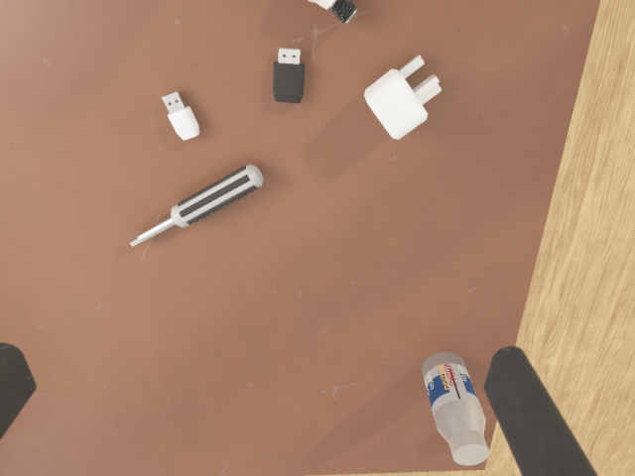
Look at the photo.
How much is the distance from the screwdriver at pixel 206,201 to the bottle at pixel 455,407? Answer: Measured in 3D, the distance from the screwdriver at pixel 206,201 to the bottle at pixel 455,407 is 0.274 meters.
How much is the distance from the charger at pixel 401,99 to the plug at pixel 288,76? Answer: Measured in 3D, the distance from the charger at pixel 401,99 to the plug at pixel 288,76 is 0.077 meters.
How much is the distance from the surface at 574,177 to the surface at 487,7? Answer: Measured in 3D, the distance from the surface at 574,177 to the surface at 487,7 is 1.025 meters.
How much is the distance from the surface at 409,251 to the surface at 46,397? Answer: Measured in 3D, the distance from the surface at 409,251 to the surface at 46,397 is 0.418 meters.
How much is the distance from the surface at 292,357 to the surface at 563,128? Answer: Measured in 3D, the distance from the surface at 292,357 to the surface at 563,128 is 0.311 meters.
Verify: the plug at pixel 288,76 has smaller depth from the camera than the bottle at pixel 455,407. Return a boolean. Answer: true
